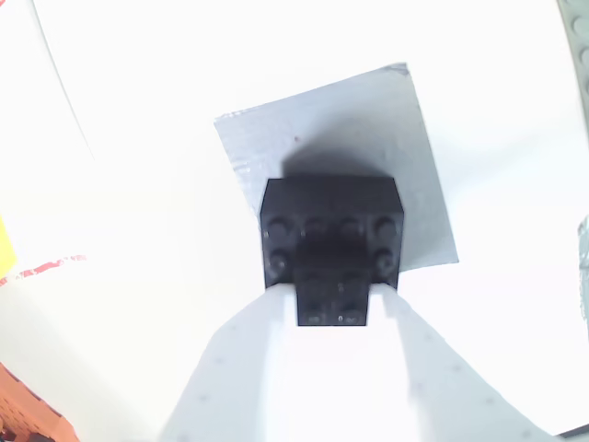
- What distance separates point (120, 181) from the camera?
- Around 14.1 cm.
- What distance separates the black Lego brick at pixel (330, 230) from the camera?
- Around 11.1 cm.
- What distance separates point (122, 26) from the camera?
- Around 11.9 cm.
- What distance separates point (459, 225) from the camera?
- Around 13.1 cm.
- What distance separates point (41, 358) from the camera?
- Around 19.2 cm.
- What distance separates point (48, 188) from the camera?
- Around 14.6 cm.
